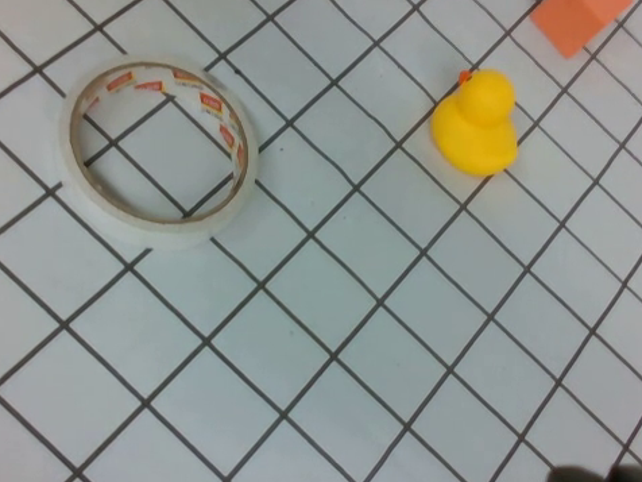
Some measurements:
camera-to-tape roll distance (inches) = 15.2
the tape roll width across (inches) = 3.6
